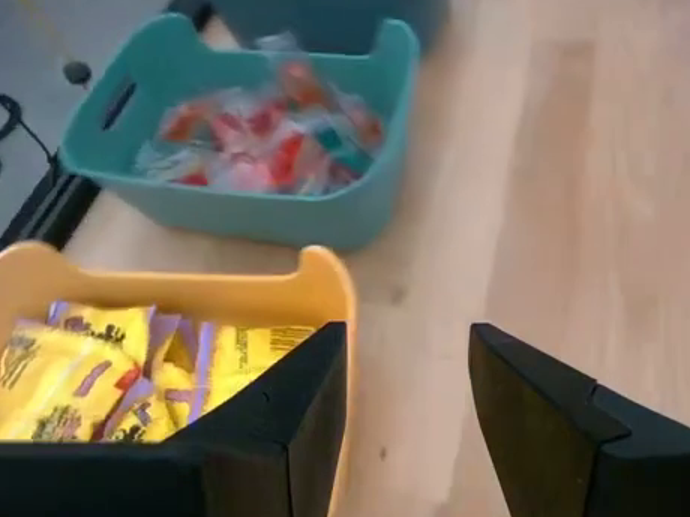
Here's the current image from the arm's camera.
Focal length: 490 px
> Camera-to-yellow packet @ column 66, row 373 range in cm?
25 cm.
> Camera-to-yellow bin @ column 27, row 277 range in cm?
26 cm.
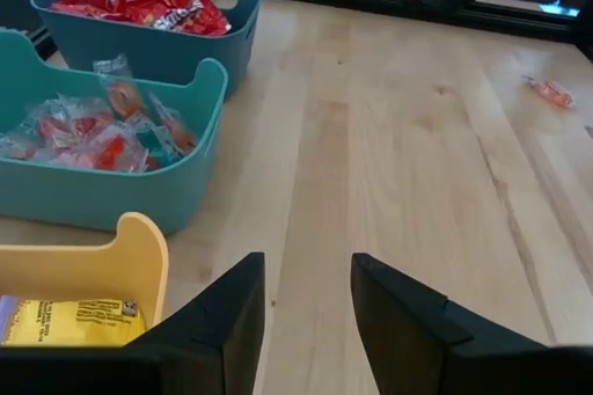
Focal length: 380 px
> Camera-to-yellow bin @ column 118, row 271 range in cm?
21 cm.
> Camera-to-yellow packet @ column 92, row 321 range in cm?
20 cm.
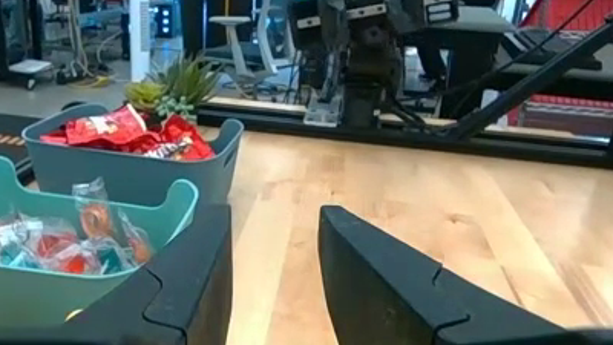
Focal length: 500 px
> Camera-to-dark teal bin @ column 138, row 177 range in cm?
44 cm.
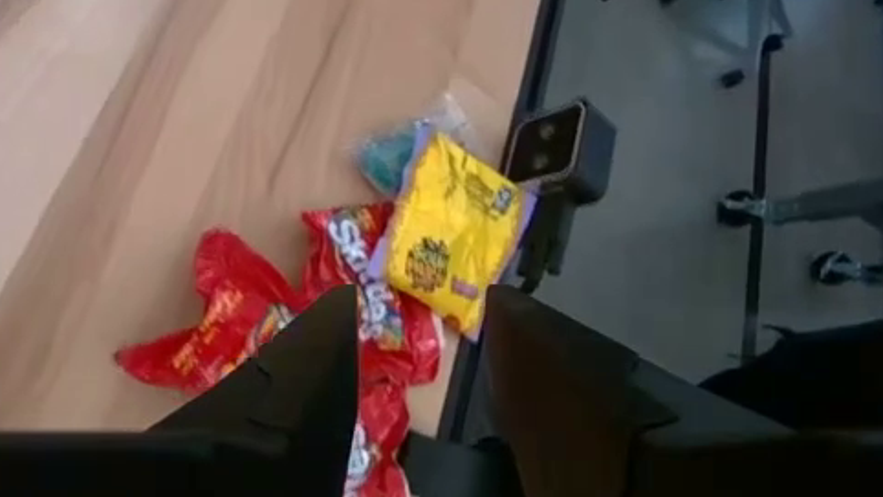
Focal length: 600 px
> Camera-to-yellow packet @ column 444, row 250 range in cm?
26 cm.
